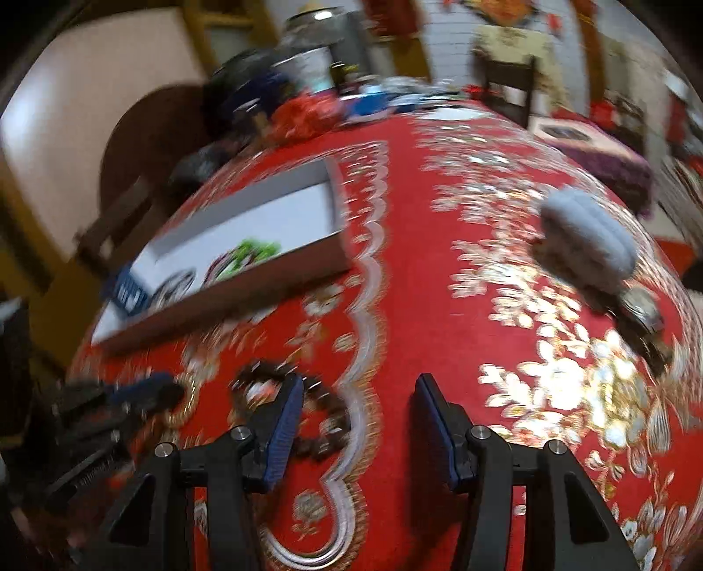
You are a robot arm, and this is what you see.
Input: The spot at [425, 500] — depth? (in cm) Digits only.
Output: 9.3
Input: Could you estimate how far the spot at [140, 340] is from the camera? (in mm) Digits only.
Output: 225
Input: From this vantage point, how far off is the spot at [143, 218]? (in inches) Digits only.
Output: 29.8
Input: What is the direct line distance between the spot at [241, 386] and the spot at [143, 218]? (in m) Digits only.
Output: 1.029
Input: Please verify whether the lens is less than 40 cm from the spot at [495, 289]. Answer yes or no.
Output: yes
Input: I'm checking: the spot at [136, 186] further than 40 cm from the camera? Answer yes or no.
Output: yes
